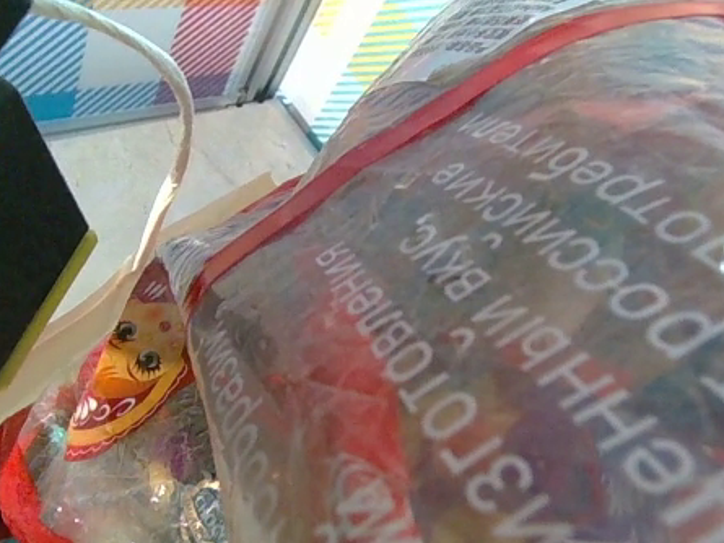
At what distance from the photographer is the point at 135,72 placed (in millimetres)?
628

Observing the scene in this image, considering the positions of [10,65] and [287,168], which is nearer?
[10,65]

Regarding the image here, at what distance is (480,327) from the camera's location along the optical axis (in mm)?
64

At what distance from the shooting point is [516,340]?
0.06m

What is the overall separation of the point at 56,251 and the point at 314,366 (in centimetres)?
6.8

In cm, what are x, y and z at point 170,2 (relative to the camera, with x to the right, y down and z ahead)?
(-17.0, -23.8, 58.2)

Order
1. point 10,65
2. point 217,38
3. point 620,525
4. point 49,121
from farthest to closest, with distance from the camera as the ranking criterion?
point 217,38 → point 49,121 → point 10,65 → point 620,525

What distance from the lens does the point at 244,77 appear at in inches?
28.33

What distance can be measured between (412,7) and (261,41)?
7.18 inches

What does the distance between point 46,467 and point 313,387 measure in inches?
3.50

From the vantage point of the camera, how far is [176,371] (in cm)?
12.4

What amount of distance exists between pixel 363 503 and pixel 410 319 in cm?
2.0

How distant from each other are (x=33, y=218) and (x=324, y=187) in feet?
0.17

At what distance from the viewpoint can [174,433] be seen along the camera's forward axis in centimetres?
11.8

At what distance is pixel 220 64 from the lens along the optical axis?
0.69 meters

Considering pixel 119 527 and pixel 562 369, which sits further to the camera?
pixel 119 527

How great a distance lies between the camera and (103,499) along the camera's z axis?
12.1cm

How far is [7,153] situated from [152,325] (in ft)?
0.13

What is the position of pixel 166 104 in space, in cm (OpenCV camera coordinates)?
(-20.5, -17.4, 68.6)

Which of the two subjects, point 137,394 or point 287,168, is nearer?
point 137,394

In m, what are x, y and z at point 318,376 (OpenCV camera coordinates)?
(-0.005, 0.012, 0.070)

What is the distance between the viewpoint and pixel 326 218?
9.2 cm

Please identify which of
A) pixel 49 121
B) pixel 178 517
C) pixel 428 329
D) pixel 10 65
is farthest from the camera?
pixel 49 121
